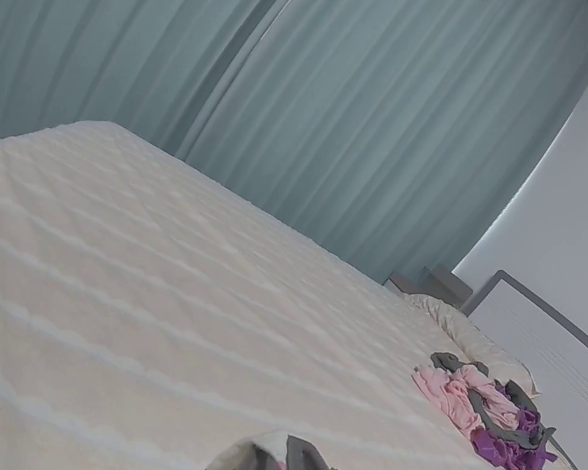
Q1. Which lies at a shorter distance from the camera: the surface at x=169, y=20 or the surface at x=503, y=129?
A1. The surface at x=169, y=20, I think.

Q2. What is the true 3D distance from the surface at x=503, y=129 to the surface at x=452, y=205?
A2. The distance is about 0.549 m.

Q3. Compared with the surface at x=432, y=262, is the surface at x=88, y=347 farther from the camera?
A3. no

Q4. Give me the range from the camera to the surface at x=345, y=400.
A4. It's 0.410 m away.

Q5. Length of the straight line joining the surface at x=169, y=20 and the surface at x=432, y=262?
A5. The distance is about 1.899 m.

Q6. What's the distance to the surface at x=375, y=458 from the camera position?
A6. I'd estimate 0.331 m.

